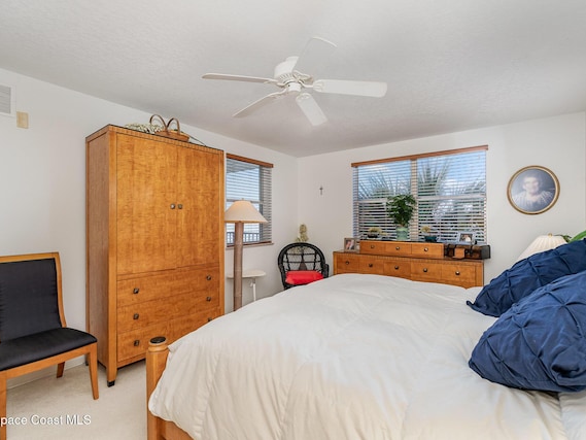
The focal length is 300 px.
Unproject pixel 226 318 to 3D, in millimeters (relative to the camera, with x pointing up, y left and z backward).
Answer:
(-526, 359, -1580)

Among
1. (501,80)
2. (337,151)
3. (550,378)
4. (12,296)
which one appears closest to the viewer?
(550,378)

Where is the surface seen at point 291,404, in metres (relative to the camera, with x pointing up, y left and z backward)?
(-0.66, 0.01, -1.07)

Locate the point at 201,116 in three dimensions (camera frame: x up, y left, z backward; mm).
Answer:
(1163, 1040, -3333)

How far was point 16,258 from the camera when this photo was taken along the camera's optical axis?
2.24 meters

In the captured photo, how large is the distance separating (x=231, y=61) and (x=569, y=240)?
11.7ft

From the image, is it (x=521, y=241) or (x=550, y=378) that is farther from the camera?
(x=521, y=241)

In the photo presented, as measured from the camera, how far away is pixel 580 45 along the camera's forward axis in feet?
6.84

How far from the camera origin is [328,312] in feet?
5.40

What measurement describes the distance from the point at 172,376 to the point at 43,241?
79.2 inches

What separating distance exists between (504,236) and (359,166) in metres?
2.11

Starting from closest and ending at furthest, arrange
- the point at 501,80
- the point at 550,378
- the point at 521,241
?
the point at 550,378
the point at 501,80
the point at 521,241

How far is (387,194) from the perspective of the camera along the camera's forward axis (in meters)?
4.57

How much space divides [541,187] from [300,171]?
3.34 m

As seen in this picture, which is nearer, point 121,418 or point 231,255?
point 121,418

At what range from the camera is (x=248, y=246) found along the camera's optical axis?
4389 millimetres

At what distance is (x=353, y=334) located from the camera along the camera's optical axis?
138cm

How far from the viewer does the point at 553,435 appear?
794 mm

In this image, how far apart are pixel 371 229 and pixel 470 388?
3.67 metres

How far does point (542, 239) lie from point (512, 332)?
2.52 metres

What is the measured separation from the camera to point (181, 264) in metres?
2.88

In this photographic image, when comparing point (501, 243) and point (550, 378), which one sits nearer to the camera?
point (550, 378)

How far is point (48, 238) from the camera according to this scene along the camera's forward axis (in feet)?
8.32
